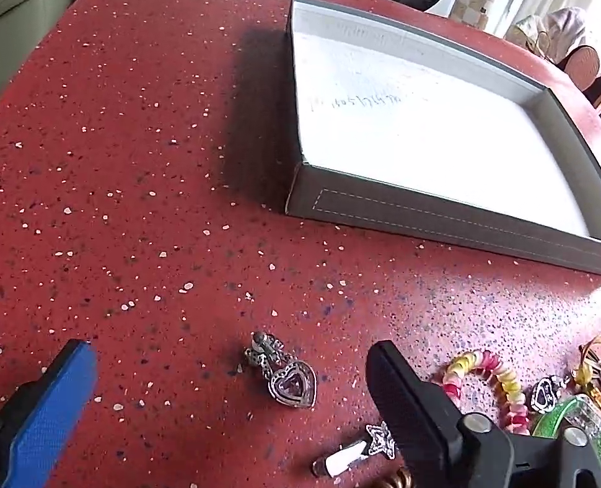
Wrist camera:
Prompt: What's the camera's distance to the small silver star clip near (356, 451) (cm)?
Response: I'd estimate 12.7 cm.

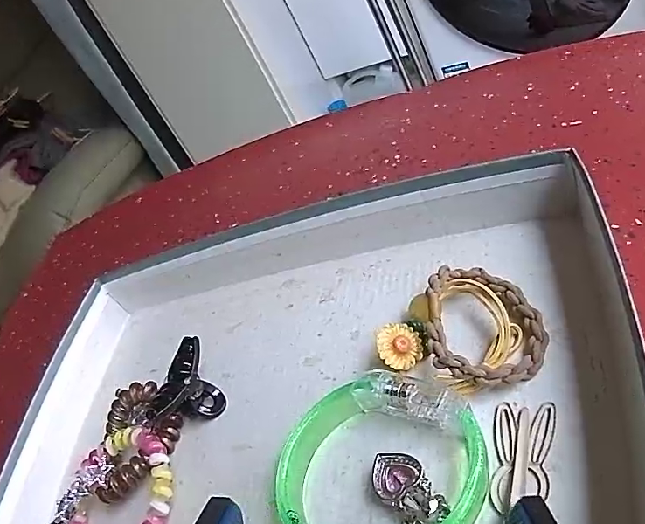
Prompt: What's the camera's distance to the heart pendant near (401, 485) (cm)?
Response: I'd estimate 16.5 cm.

